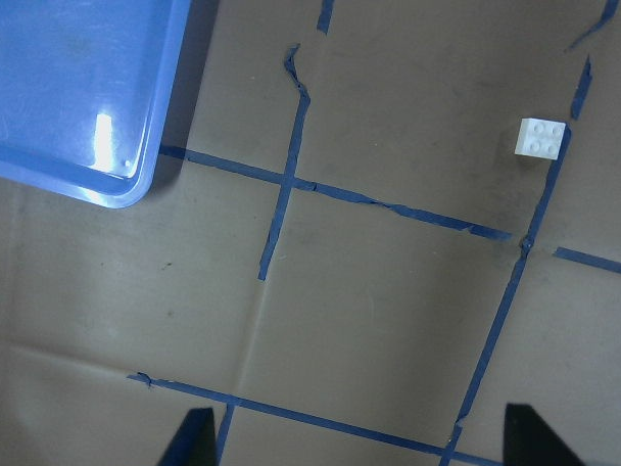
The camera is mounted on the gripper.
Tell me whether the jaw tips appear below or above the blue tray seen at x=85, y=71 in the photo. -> below
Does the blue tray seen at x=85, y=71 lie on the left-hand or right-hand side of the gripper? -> left
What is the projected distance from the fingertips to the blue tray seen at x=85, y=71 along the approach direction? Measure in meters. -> 0.29
